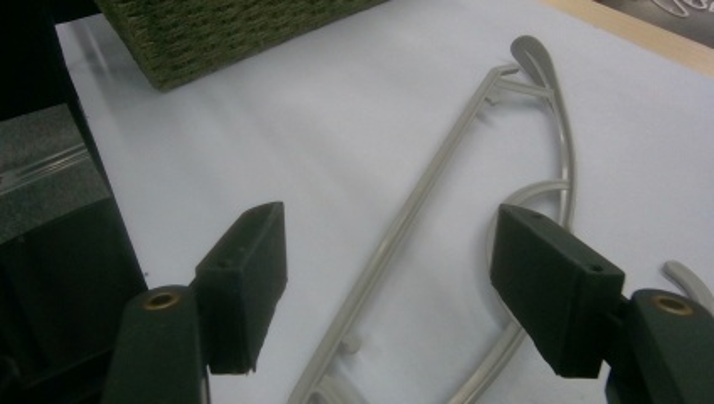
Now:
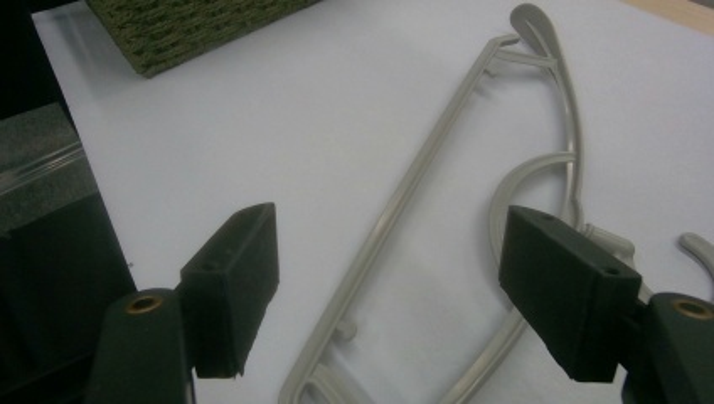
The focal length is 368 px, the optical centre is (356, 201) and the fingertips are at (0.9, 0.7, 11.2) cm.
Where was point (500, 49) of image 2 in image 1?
[501, 78]
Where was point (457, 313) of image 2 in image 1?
[455, 331]
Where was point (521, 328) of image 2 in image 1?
[515, 346]
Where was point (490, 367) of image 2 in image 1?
[485, 382]
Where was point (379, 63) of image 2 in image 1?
[386, 86]
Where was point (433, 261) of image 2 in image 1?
[433, 281]
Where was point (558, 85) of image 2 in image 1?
[554, 114]
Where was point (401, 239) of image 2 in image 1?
[404, 259]
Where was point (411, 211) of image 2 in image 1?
[414, 231]
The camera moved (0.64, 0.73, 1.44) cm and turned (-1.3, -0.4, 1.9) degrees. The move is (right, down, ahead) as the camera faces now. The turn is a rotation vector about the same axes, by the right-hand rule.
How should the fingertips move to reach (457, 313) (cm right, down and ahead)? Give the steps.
Match in image 1: (455, 331)
Lens distortion: small
Without the rotation = (455, 331) rotated by (1.3, 0.4, -1.9) degrees = (461, 319)
Parallax in y = 319 - 313 = 6 px, too small to triangulate
Estimated depth ≈ 20.1 cm
Right of the camera = (x - centre x) × depth / focal length = (457 - 356) × 20.1 / 368 = 5.5 cm
Down from the camera = (y - centre y) × depth / focal length = (313 - 201) × 20.1 / 368 = 6.1 cm
Offset = (right, down, depth) - fingertips = (5.5, 6.1, 20.1) - (0.9, 0.7, 11.2) = (4.6, 5.4, 8.9) cm
Would the fingertips close on that exact spot? no
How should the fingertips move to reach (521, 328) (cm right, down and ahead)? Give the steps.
Match in image 1: (515, 346)
Lens distortion: small
Without the rotation = (515, 346) rotated by (1.3, 0.4, -1.9) degrees = (521, 332)
Parallax in y = 332 - 328 = 4 px, too small to triangulate
Estimated depth ≈ 19.0 cm
Right of the camera = (x - centre x) × depth / focal length = (521 - 356) × 19.0 / 368 = 8.5 cm
Down from the camera = (y - centre y) × depth / focal length = (328 - 201) × 19.0 / 368 = 6.6 cm
Offset = (right, down, depth) - fingertips = (8.5, 6.6, 19.0) - (0.9, 0.7, 11.2) = (7.6, 5.9, 7.8) cm
Would the fingertips close on that exact spot? no
